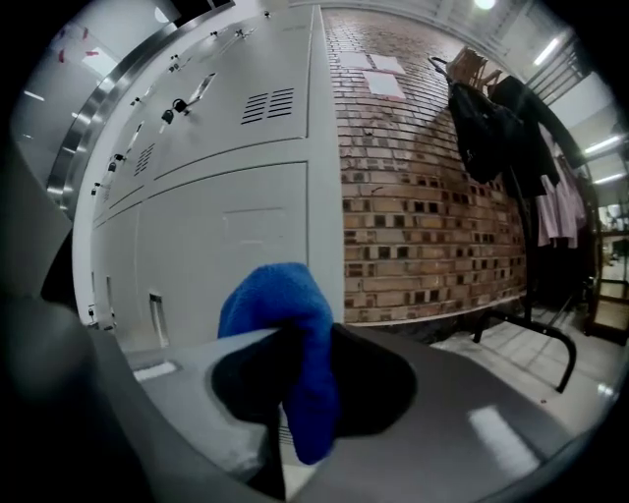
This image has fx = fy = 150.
1. How far away from the viewer does the brick wall located at (422, 195) sit (inches)? Return JSON.
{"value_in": 20.6}
2. Do you have the door in sight? Return JSON.
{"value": true}
3. Report the depth value at point (277, 258). Answer in inches. Return JSON.
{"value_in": 5.0}
4. Find the depth of point (208, 180). Answer in inches. Return JSON.
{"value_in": 5.5}
